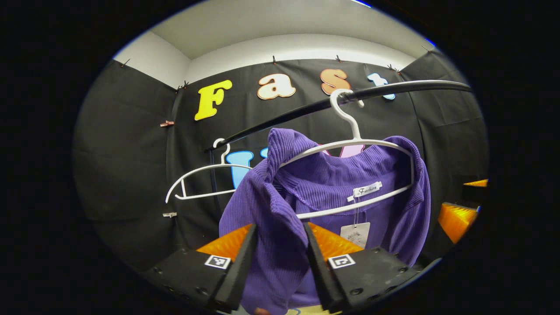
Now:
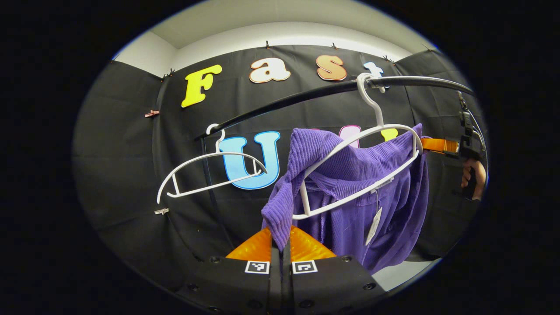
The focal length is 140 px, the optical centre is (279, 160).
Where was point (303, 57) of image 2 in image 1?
[308, 73]
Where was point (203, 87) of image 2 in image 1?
[214, 102]
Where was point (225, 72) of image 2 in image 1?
[235, 87]
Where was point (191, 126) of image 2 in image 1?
[203, 138]
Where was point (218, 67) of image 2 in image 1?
[229, 82]
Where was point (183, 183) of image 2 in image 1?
[192, 190]
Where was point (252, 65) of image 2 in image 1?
[259, 81]
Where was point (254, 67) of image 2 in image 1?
[261, 83]
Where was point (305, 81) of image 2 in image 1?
[309, 97]
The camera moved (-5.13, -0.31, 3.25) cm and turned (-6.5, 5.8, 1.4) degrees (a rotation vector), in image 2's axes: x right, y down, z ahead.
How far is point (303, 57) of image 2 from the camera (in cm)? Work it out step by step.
Match in image 1: (308, 73)
Lens distortion: too large to triangulate
Estimated depth ≈ 63.8 cm
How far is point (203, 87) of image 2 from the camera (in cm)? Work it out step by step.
Match in image 1: (214, 102)
Lens distortion: too large to triangulate
Estimated depth ≈ 66.3 cm
